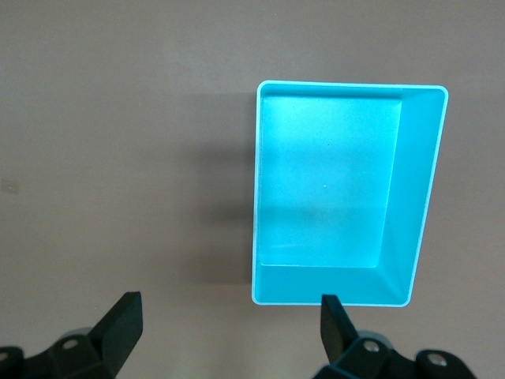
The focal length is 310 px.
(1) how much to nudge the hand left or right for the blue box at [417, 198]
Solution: Lining my fingers up with the blue box takes a sideways move of 0.248m to the right.
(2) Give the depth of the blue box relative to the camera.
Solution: The blue box has a depth from the camera of 0.437m.
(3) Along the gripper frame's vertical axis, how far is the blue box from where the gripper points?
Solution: Relative to where the jaws point in the wrist view, the blue box is 0.017m up.
